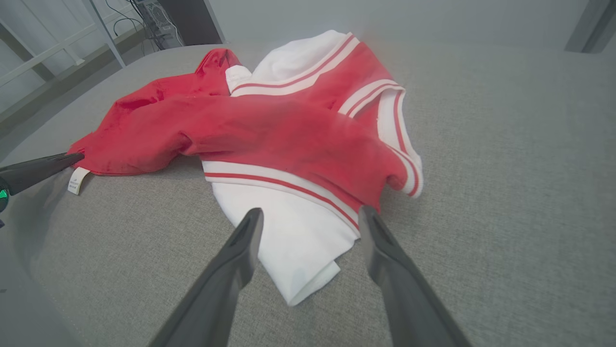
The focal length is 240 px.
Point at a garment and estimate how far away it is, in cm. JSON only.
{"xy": [298, 139], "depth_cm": 16.0}
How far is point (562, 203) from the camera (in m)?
0.15
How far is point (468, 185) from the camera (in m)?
0.17
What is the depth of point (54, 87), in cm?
121.3
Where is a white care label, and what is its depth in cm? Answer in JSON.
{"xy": [82, 171], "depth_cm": 27.5}
